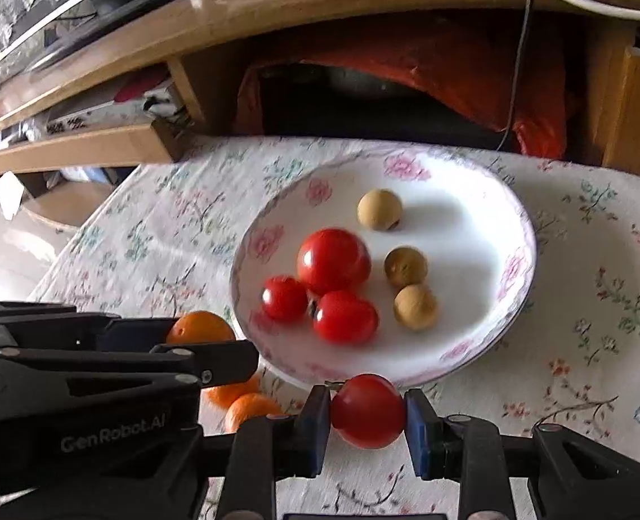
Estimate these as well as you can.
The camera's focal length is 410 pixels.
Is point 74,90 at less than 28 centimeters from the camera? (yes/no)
no
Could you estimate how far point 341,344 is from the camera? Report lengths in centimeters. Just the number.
22.7
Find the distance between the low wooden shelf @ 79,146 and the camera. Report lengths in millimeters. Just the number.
485
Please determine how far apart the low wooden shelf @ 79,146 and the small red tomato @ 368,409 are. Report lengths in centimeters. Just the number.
53.6
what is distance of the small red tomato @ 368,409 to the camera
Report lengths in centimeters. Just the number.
12.7
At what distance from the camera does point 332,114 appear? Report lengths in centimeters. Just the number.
43.8
